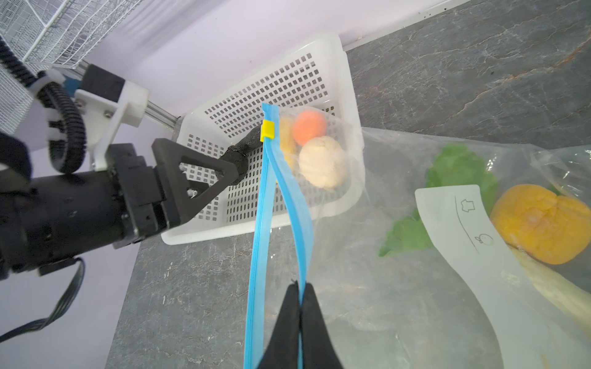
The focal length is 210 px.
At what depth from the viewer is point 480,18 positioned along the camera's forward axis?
310mm

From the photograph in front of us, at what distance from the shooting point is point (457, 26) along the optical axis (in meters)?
0.324

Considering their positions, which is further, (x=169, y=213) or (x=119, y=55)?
(x=119, y=55)

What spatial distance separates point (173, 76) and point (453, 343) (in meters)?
0.743

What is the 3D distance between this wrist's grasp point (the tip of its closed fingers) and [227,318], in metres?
0.342

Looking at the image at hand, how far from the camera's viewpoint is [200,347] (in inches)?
14.41

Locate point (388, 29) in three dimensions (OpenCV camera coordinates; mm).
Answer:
(170, -261, 391)

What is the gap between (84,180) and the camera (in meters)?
0.151

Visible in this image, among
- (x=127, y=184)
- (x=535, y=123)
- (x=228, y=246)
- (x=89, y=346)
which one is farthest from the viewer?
(x=89, y=346)

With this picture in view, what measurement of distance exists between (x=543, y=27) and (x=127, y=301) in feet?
2.984

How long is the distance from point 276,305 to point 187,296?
21.8 cm

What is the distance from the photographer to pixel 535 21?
0.274 m

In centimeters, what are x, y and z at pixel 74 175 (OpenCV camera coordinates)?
(-16.5, -0.1, 15.2)

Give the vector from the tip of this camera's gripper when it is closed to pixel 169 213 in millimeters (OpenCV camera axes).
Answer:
(-96, -25, 62)

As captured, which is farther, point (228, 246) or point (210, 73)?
point (210, 73)

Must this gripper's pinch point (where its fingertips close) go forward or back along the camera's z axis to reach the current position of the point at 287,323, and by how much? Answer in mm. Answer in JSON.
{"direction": "back", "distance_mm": 26}

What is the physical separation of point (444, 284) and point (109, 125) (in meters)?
0.365

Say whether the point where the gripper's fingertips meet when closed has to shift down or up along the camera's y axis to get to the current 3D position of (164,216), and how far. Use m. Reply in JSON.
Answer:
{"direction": "up", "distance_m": 0.023}

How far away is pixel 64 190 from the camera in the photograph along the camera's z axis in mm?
140

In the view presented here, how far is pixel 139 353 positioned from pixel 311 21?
0.732 metres

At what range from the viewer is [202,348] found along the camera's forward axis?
363 millimetres

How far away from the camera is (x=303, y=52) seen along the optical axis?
1.088 feet

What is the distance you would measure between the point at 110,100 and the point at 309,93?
0.951 feet

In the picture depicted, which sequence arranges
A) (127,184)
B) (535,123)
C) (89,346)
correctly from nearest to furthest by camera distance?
(127,184) → (535,123) → (89,346)

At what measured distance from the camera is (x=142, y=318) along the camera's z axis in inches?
18.26

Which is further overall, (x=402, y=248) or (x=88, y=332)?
(x=88, y=332)

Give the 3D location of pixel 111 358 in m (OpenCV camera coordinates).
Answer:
(-0.428, 0.386, 0.473)
